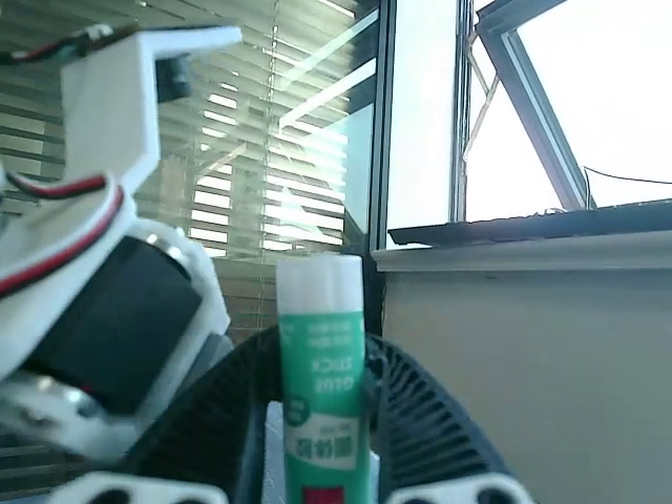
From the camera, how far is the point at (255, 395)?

0.102 m.

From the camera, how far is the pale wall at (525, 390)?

0.509 m.

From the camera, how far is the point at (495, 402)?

0.541 m.

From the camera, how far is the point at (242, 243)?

0.673 m.

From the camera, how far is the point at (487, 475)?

0.079 m.

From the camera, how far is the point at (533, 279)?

0.506 m.

